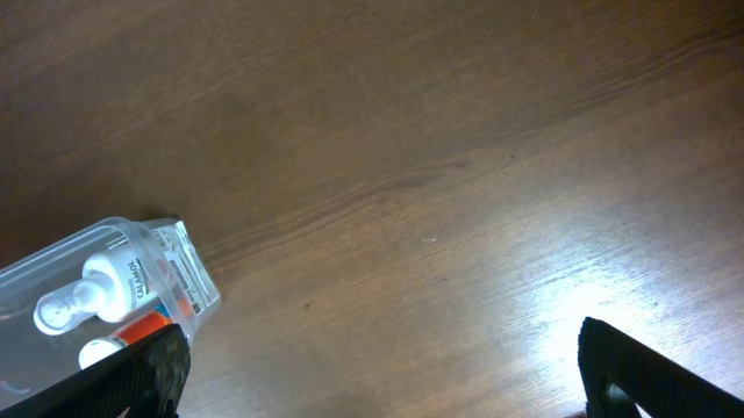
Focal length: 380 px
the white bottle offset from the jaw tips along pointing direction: 17.9cm.
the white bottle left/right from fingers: 21.3cm left.
